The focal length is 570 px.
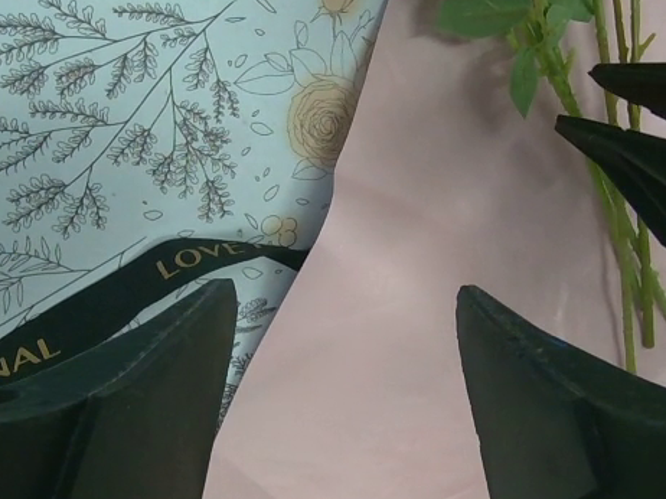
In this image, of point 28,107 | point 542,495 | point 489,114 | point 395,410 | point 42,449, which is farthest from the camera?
point 395,410

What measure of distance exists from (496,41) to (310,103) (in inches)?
3.97

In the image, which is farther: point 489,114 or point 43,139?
point 489,114

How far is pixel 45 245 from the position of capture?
0.708 feet

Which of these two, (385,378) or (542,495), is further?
(385,378)

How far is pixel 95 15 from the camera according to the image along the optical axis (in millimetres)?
203

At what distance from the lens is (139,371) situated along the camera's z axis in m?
0.09

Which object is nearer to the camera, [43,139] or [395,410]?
[43,139]

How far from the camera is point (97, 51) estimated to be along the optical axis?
0.21m

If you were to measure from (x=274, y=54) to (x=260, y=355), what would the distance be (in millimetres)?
131

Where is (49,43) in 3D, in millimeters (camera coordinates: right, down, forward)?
(-101, -73, 200)

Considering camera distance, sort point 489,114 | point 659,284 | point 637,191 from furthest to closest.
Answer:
point 659,284, point 489,114, point 637,191

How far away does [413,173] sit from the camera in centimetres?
26.5

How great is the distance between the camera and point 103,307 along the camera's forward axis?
0.23 m

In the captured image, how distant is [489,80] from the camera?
27.2 cm

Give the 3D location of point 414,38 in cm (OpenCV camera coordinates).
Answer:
(3.7, -9.6, 25.1)

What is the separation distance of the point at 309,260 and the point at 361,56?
9.2 cm

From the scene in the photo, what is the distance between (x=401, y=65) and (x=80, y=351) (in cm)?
18.0

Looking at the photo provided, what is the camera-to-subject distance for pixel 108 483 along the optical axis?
76mm

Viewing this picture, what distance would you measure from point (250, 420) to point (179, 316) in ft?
0.54

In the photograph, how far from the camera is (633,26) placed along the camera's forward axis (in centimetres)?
28.2

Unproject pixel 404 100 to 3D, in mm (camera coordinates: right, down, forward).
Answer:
(33, -68, 255)

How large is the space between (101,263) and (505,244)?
19.8 centimetres
